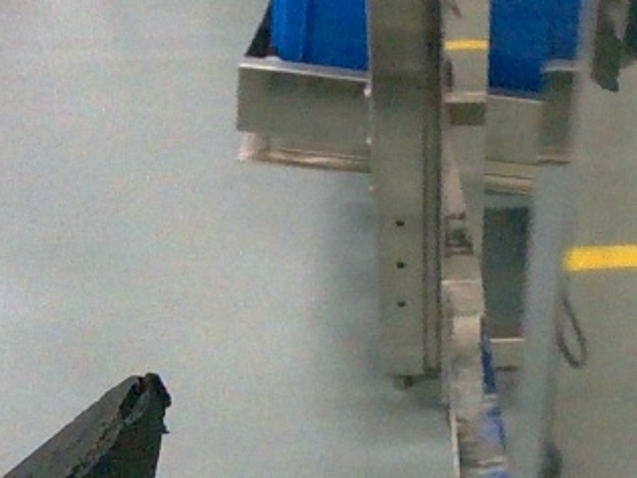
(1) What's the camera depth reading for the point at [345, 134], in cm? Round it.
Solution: 80
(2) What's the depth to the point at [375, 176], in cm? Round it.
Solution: 76
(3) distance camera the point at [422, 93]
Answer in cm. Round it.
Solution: 71
